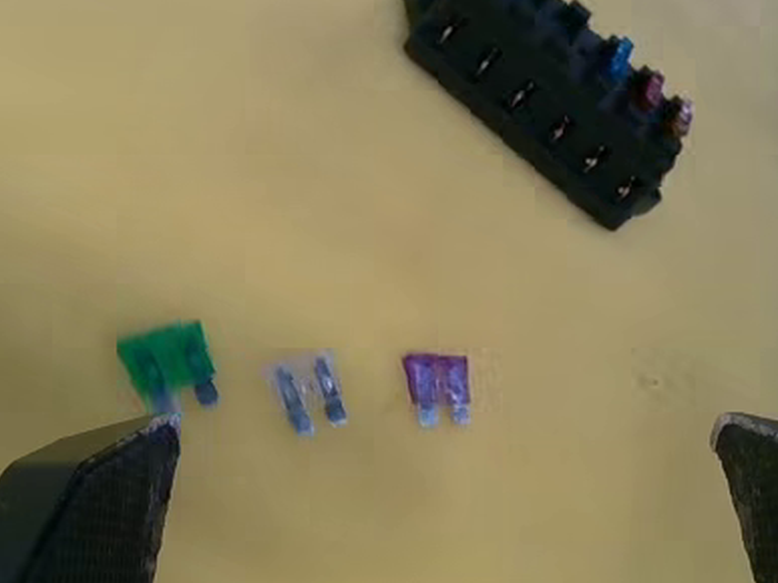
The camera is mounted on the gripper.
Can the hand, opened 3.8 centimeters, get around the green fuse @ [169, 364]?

Yes.

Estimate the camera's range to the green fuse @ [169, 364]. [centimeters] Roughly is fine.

17 centimeters.

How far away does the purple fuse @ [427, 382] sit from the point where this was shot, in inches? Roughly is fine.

8 inches.

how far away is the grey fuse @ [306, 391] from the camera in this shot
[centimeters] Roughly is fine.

18 centimeters.

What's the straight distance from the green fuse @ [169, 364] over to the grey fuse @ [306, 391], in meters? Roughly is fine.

0.03 meters.

